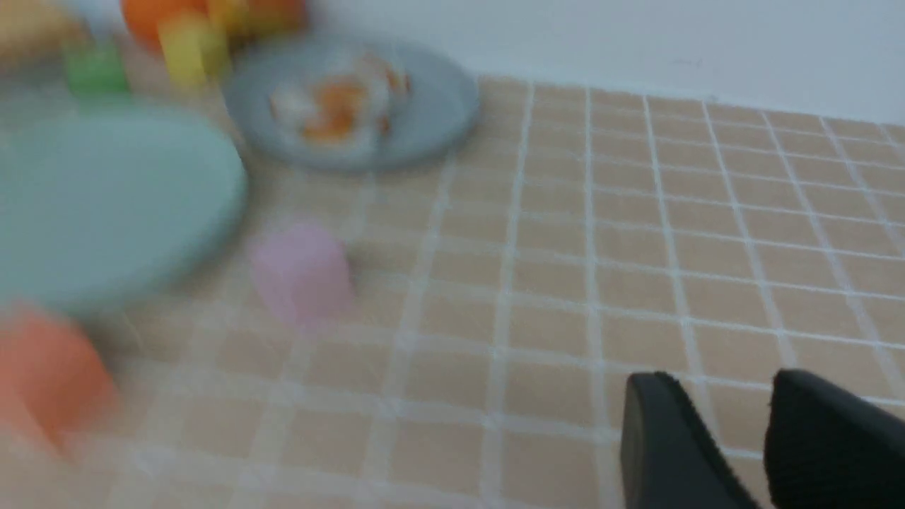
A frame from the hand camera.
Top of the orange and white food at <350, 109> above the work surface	2.6 cm
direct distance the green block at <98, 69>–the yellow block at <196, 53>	7.4 cm
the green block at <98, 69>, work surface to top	5.0 cm
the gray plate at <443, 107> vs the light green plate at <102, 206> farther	The gray plate
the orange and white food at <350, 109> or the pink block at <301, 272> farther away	The orange and white food
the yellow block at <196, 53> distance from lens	49.2 cm
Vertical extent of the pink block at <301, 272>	3.8 cm
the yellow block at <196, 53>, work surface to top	4.9 cm
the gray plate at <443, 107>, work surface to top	2.7 cm
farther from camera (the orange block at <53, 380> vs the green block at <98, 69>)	The green block
